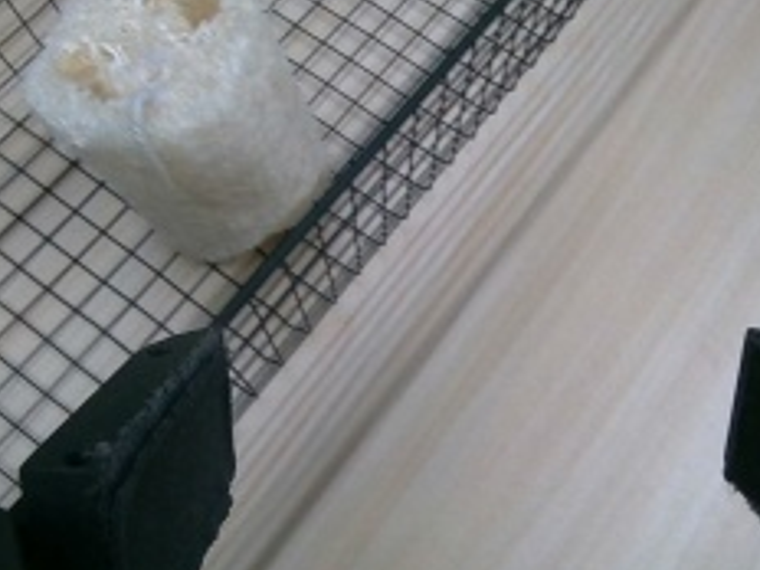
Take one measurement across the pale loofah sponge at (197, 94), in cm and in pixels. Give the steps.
Physical size ≈ 5.7 cm
Edge pixels: (108, 184), (270, 22)
Apparent size = √((270 - 108)² + (184 - 22)²) = 229 px
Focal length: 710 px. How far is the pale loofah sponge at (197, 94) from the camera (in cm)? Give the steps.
Depth = focal length · physical size / apparent size = 710 · 5.7 / 229 = 17.7 cm
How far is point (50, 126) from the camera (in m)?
0.169
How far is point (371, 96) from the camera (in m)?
0.262
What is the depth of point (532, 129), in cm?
26.2
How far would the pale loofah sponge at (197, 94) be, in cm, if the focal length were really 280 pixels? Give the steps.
Depth = focal length · physical size / apparent size = 280 · 5.7 / 229 = 7.0 cm
